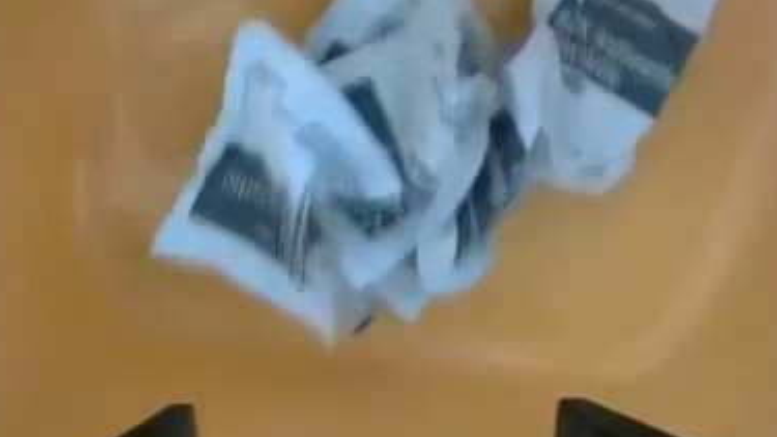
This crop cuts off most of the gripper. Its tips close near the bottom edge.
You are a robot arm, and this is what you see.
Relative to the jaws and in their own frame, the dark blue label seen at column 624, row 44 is 6cm to the right, 6cm up and 5cm forward.
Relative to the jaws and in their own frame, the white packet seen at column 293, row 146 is 1cm to the left, 4cm up and 3cm forward.
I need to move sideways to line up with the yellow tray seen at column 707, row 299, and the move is 10cm to the right.
